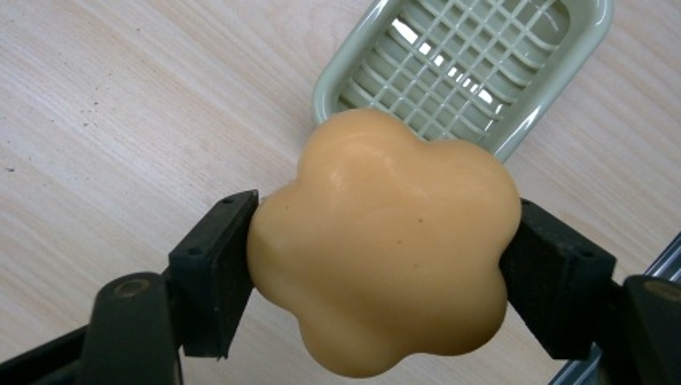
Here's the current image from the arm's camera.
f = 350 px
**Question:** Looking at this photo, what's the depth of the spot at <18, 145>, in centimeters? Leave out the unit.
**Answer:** 18.0

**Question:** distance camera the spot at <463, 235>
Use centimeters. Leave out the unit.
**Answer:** 7.4

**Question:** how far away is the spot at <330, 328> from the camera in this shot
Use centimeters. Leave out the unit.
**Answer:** 7.9

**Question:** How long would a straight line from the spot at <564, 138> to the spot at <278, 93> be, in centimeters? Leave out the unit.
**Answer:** 15.3

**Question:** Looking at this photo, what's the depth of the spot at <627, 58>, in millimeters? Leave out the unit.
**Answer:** 182

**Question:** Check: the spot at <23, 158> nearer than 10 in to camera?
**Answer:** yes

